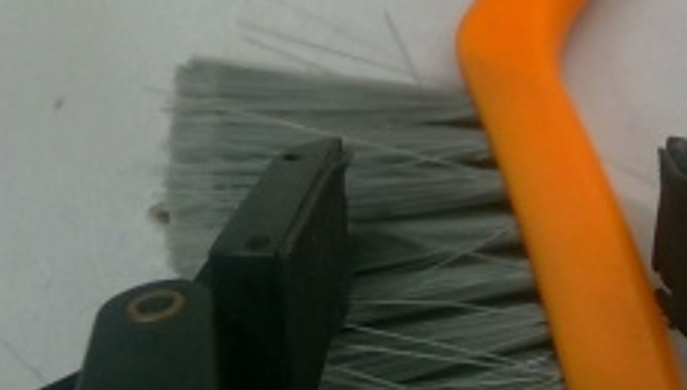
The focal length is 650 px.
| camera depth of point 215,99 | 148 millimeters. |
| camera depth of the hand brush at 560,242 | 91 millimeters. |
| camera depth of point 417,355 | 96 millimeters. |
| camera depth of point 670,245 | 84 millimeters. |
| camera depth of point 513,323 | 94 millimeters. |
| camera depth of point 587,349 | 86 millimeters. |
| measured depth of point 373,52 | 140 millimeters. |
